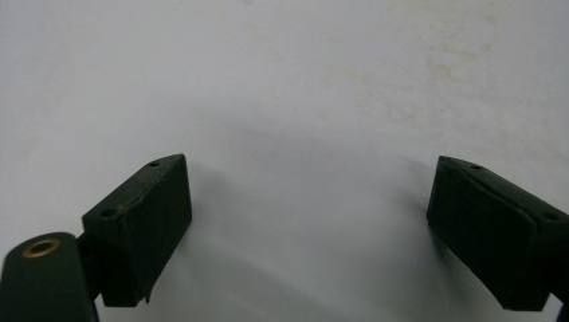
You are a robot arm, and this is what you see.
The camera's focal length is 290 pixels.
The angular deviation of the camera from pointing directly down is 26 degrees.
